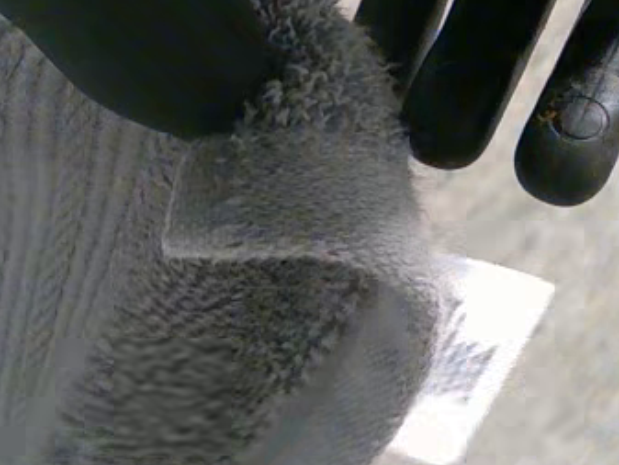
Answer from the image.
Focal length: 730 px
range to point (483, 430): 67 centimetres
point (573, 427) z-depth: 65 centimetres
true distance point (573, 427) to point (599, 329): 9 centimetres
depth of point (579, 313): 66 centimetres
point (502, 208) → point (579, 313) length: 12 centimetres
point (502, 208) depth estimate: 70 centimetres
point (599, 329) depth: 65 centimetres
